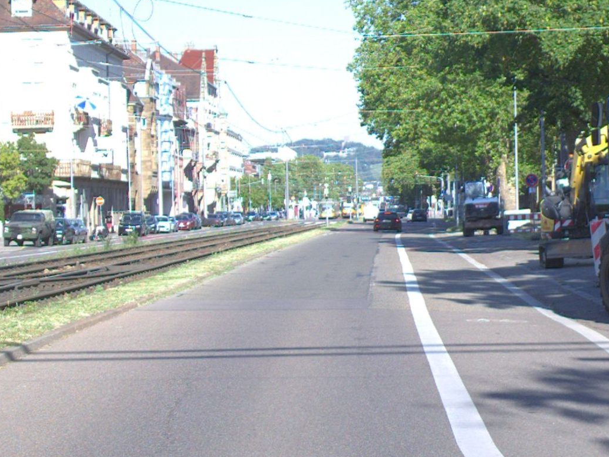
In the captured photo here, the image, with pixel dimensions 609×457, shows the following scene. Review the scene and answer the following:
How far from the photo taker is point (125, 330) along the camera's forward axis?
26557 millimetres

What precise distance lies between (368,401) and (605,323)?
12.3 meters

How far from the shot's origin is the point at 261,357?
21.8 m

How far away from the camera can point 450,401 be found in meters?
16.9

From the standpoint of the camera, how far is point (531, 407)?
1652 cm

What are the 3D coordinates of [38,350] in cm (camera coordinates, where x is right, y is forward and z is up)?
(-292, 2219, -133)

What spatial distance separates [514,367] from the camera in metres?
20.6

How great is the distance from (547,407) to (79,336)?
1006 cm

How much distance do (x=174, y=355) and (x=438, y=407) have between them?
21.2 ft

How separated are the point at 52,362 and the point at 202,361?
1559mm

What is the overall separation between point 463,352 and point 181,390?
5.24 m

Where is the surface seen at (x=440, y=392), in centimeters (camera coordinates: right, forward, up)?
(120, 1783, -144)

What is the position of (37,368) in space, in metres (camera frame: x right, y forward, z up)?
(-2.68, 20.36, -1.40)

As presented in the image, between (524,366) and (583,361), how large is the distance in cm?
128

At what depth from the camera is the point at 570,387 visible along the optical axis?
18241 mm

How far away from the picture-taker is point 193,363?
21.1 meters

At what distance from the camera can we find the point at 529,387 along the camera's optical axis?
59.8 feet

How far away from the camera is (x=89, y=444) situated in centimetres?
1378
